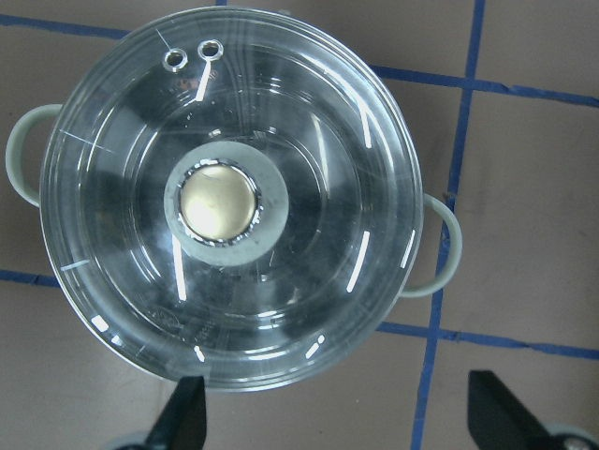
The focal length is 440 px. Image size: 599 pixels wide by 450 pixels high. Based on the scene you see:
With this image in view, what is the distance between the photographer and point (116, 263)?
0.299 m

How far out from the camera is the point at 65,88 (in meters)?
0.409

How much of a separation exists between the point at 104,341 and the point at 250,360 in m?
0.094

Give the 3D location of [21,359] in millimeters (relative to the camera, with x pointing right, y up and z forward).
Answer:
(-270, -129, 417)

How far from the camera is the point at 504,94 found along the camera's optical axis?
40.9cm

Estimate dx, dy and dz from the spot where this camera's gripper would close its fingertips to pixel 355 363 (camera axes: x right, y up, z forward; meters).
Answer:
(0.040, -0.075, 0.257)

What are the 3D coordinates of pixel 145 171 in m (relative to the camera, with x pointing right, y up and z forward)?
(-0.119, 0.041, 0.333)

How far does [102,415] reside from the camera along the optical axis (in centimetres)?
41.8

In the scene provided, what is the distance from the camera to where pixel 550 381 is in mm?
418

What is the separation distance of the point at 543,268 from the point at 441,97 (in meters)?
0.190

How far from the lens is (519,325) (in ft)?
1.366

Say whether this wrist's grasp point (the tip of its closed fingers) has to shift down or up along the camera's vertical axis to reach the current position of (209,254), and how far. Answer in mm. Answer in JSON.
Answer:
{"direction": "up", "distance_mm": 42}

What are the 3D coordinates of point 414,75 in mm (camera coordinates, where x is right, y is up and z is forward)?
(106, 140, 408)

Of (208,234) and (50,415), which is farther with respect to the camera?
(50,415)

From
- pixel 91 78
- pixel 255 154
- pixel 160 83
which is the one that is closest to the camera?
pixel 255 154

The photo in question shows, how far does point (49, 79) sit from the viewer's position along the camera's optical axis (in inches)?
16.10

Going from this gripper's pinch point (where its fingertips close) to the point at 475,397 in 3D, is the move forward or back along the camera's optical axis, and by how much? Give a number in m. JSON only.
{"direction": "back", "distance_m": 0.022}

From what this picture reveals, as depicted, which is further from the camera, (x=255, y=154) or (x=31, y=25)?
(x=31, y=25)

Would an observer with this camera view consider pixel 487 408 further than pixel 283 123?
No

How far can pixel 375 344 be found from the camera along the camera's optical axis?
0.417 meters

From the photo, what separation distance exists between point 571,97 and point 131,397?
0.507 m

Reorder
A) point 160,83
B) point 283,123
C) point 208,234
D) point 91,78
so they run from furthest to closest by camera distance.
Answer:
point 283,123
point 160,83
point 91,78
point 208,234

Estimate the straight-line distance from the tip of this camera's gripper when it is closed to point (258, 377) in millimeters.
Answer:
137

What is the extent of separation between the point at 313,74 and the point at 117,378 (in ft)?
1.090

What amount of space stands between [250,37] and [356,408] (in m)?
0.339

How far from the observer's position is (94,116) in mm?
281

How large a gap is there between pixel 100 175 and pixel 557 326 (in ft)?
1.383
